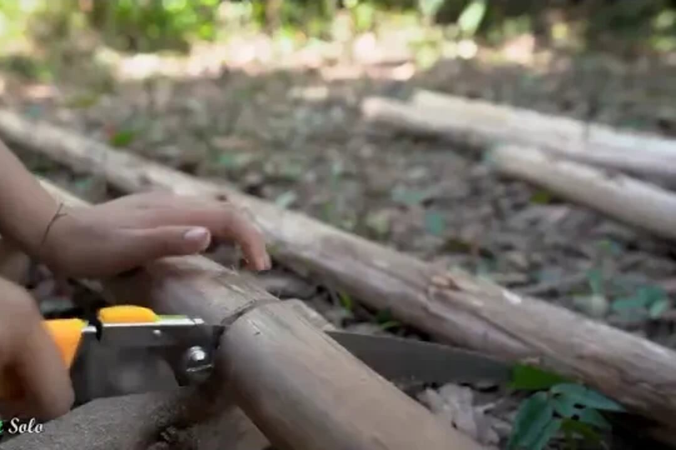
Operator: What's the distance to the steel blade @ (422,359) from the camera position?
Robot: 43.1 inches from the camera.
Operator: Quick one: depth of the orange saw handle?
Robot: 33.6 inches.
